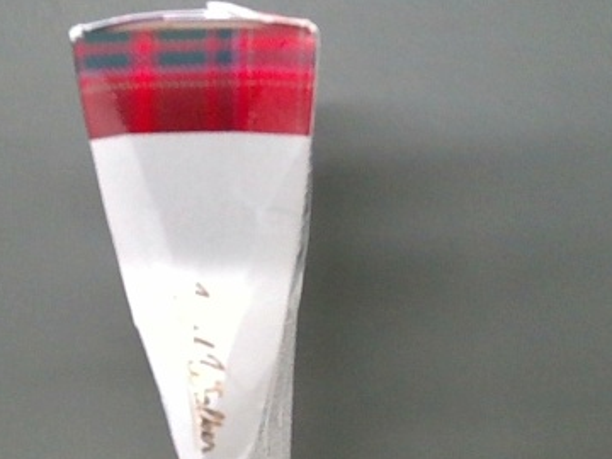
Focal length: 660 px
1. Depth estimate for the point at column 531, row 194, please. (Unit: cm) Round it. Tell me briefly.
36 cm from the camera.
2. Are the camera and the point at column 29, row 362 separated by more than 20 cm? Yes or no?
Yes
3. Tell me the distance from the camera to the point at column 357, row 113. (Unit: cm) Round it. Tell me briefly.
It's 34 cm away.
